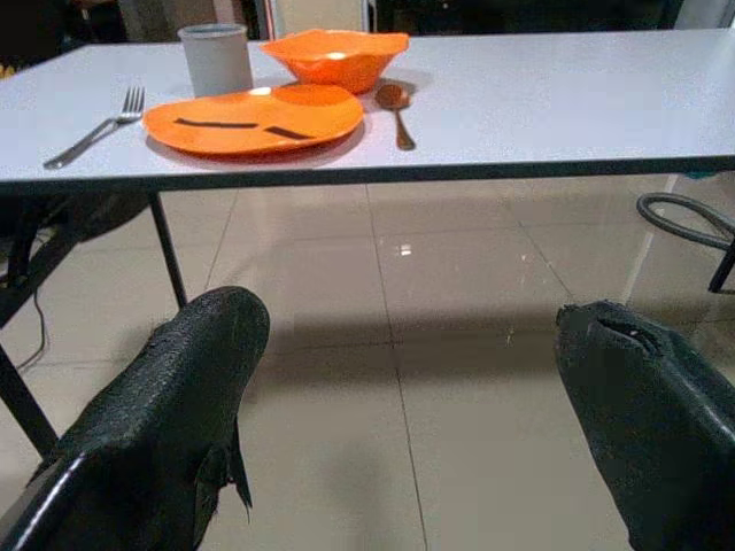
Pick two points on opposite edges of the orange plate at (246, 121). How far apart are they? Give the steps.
Actual size ≈ 21.0 cm
Edges: (148, 131), (362, 110)
Size in the image = √((362 − 148)² + (131 − 110)²) = 215 px
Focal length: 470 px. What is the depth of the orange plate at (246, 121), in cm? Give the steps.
Distance = focal length × actual size / size in the image = 470 × 21.0 / 215 = 45.9 cm
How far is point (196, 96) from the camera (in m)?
0.559
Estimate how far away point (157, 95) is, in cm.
57.7
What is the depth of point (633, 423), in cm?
7.4
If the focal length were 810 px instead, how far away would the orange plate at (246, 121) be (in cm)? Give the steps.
Distance = focal length × actual size / size in the image = 810 × 21.0 / 215 = 79.1 cm
